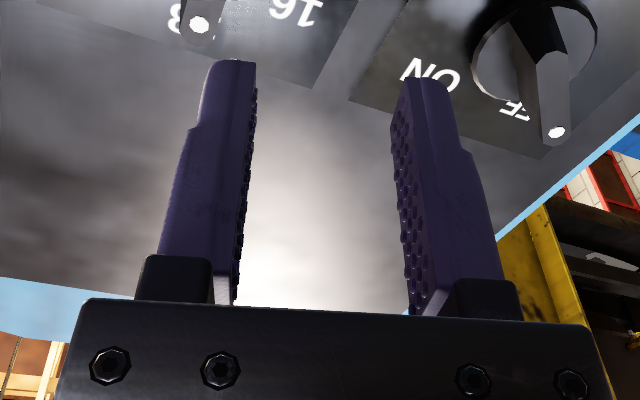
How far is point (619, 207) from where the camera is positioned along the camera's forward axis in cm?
429.6

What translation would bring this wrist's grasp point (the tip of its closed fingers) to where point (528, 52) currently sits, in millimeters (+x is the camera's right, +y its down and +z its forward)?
(61, -20, 35)

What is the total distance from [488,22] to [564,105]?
37 mm

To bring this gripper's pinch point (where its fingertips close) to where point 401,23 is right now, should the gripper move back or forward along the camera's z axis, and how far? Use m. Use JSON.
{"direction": "forward", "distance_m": 0.055}

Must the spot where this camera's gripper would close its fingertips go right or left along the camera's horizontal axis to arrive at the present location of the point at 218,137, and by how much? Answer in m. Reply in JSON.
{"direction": "left", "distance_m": 0.021}

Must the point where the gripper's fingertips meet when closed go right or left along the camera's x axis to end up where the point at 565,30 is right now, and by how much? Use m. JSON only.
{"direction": "right", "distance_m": 0.079}

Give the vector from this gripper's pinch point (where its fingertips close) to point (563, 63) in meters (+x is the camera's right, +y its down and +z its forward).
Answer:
(0.070, -0.016, 0.031)

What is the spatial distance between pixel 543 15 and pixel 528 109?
0.036 meters

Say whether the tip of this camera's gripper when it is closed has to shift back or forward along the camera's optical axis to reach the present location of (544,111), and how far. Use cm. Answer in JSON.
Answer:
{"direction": "forward", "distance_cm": 4.6}

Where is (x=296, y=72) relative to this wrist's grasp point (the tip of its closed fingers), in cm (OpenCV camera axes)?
(-1.0, -2.2, 6.9)

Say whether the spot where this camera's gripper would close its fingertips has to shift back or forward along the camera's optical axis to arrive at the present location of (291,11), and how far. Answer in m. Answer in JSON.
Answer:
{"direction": "forward", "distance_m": 0.050}

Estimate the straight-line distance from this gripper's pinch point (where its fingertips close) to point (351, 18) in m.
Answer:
0.066

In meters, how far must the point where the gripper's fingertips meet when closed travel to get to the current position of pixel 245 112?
0.026

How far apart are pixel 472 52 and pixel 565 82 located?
3.4 cm

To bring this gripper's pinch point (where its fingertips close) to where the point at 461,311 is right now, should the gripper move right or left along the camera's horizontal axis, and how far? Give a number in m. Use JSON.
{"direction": "right", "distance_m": 0.021}

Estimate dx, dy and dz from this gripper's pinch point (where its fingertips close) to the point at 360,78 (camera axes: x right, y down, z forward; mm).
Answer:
(14, -21, 74)

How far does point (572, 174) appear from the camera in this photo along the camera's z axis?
0.261 m

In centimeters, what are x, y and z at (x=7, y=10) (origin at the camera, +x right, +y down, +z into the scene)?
(-10.1, -6.1, 17.5)

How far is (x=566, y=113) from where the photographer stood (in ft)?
0.574

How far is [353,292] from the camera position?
0.333 meters
